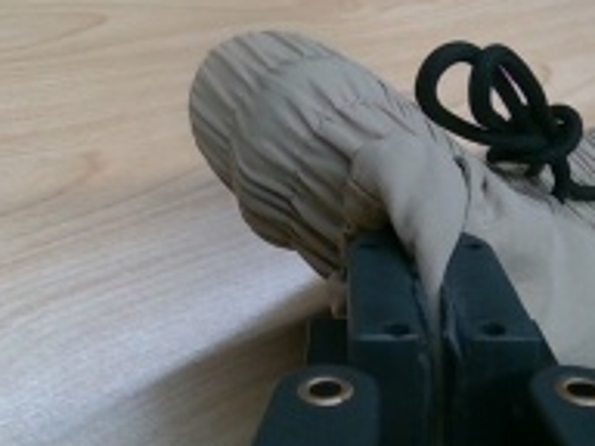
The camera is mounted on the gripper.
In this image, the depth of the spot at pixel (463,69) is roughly 29.1cm.
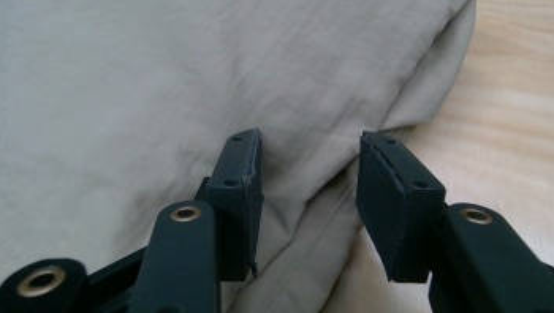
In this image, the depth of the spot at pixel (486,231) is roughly 6.2cm.
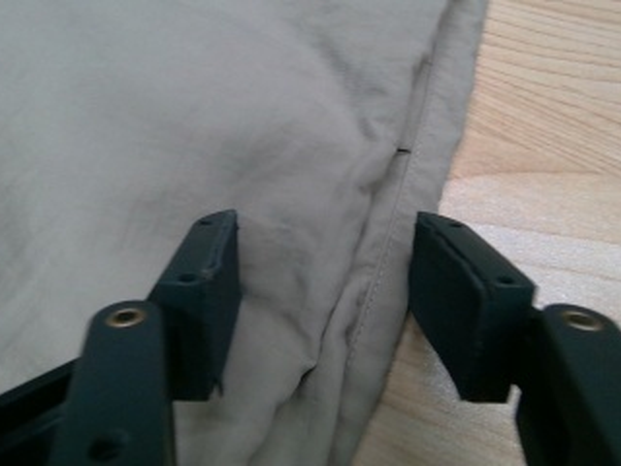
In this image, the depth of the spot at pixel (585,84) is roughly 14.3cm.
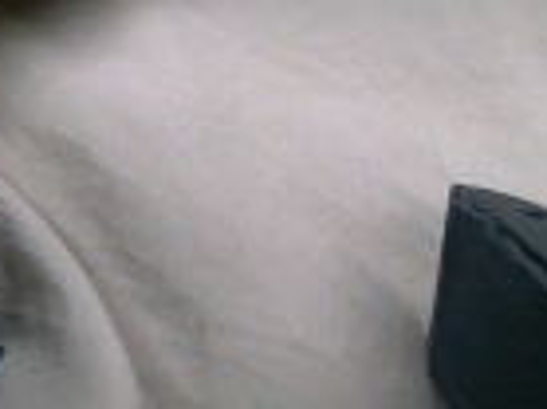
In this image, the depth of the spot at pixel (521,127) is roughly 14.1cm.
